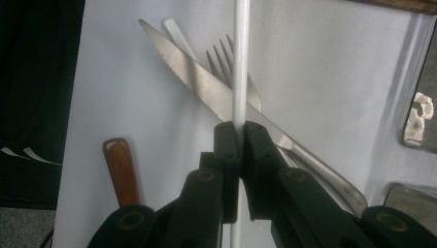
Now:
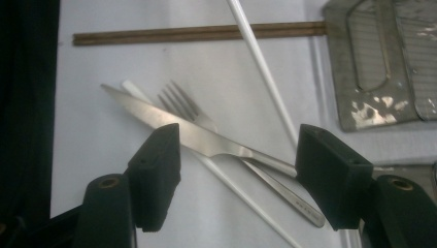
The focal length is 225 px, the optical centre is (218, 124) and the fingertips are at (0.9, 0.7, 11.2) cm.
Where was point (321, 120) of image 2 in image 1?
[381, 124]
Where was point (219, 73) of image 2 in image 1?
[283, 37]
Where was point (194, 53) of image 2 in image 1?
[262, 1]
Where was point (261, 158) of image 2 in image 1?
[300, 152]
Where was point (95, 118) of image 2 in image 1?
[126, 60]
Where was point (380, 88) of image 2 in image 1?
out of view
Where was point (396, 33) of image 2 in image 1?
out of view
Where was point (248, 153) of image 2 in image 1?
[289, 144]
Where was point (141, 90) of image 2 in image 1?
[185, 37]
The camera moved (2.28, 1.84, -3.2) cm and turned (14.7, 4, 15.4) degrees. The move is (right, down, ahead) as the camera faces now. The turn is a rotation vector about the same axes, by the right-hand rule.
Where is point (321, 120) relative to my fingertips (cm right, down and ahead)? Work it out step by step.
In image 1: (381, 124)
Lens distortion: small
With the camera's turn undone = (381, 124) rotated by (-14.7, -4, -15.4) degrees = (362, 140)
Disparity in x = 362 - 321 = 41 px
Pixels from centre = 362 - 218 = 144 px
Depth = (focal length · move right - pixels from centre · move ahead) / disparity = (225 · 2.28 - 144 · (-3.2)) / 41 = (513 - (-460.8)) / 41 = 973.8 / 41 = 23.8 cm
Right of the camera = (x - centre x) · depth / focal length = (321 - 218) · 23.8 / 225 = 10.9 cm
Down from the camera = (y - centre y) · depth / focal length = (120 - 124) · 23.8 / 225 = -0.4 cm
From the fingertips = (right, down, depth) - fingertips = (10.9, -0.4, 23.8) - (0.9, 0.7, 11.2) = (10.0, -1.1, 12.6) cm
If I closed now, would that point be between the fingertips? no
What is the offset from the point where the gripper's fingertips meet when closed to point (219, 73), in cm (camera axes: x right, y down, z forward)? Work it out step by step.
In image 1: (283, 37)
Lens distortion: small
With the camera's turn undone = (283, 37) rotated by (-14.7, -4, -15.4) degrees = (247, 88)
Disparity in x = 247 - 219 = 28 px
Pixels from centre = 247 - 218 = 29 px
Depth = (focal length · move right - pixels from centre · move ahead) / disparity = (225 · 2.28 - 29 · (-3.2)) / 28 = (513 - (-92.8)) / 28 = 605.8 / 28 = 21.6 cm
Right of the camera = (x - centre x) · depth / focal length = (219 - 218) · 21.6 / 225 = 0.1 cm
Down from the camera = (y - centre y) · depth / focal length = (73 - 124) · 21.6 / 225 = -4.9 cm
From the fingertips = (right, down, depth) - fingertips = (0.1, -4.9, 21.6) - (0.9, 0.7, 11.2) = (-0.8, -5.6, 10.4) cm
If I closed now, would that point be between the fingertips? no
